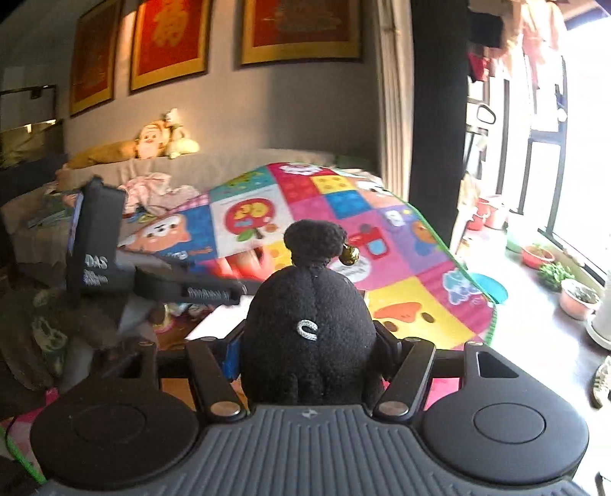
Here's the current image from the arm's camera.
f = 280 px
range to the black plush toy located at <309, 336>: 4.0 in
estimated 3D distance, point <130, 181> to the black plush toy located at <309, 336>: 60.3 in
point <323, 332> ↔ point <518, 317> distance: 72.8 in
